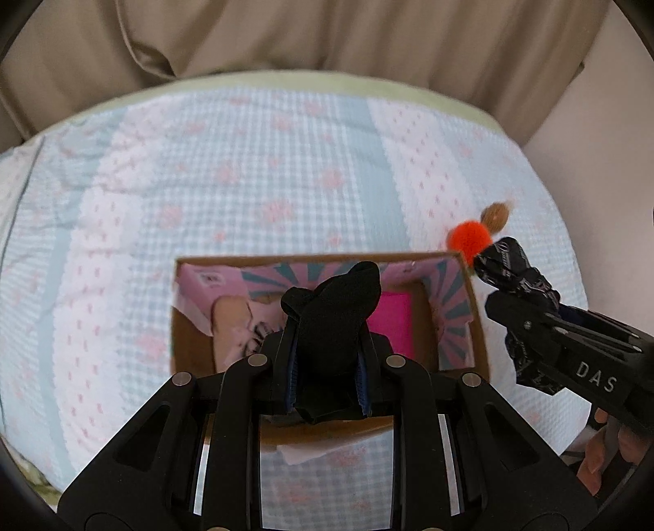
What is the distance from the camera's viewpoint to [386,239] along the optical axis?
1.228 feet

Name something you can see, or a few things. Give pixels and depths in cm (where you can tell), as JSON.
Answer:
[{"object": "open cardboard box", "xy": [476, 322], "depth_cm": 24.9}, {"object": "plain black cloth", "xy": [331, 310], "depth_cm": 10.8}, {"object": "wall", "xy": [604, 163]}]

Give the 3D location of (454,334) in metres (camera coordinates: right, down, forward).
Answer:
(0.162, 0.101, 0.279)

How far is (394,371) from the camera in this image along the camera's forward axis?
0.075 meters

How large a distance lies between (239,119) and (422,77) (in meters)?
0.542

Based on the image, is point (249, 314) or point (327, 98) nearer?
point (249, 314)

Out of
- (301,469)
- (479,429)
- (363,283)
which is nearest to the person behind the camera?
(479,429)

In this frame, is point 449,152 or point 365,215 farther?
point 449,152

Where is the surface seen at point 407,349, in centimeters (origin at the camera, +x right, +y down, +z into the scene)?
(9.5, 11.2, 27.1)

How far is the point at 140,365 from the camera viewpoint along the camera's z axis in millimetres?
238

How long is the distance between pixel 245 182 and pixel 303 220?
0.383 ft

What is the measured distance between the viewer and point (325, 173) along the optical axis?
408 millimetres

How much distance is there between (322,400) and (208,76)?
2.365ft

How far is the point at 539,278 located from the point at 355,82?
664 millimetres

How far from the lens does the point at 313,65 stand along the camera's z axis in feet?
1.747

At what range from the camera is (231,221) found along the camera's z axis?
0.346 metres

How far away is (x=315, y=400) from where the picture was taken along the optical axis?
0.094 meters

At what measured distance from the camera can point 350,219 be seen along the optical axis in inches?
14.93
